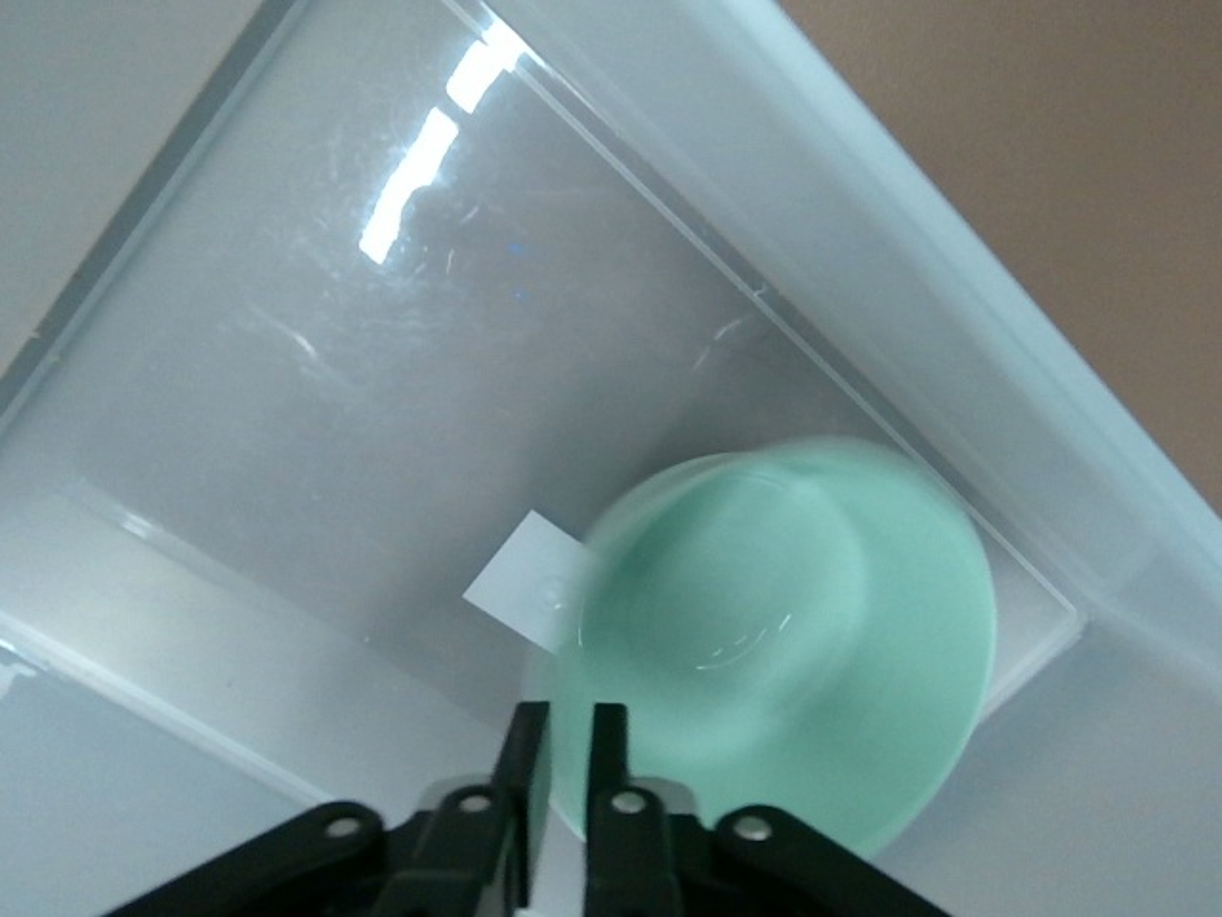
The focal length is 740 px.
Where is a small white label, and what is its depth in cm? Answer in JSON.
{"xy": [522, 575], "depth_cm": 21.1}
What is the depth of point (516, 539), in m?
0.207
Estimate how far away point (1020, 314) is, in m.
0.204
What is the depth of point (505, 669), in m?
0.220
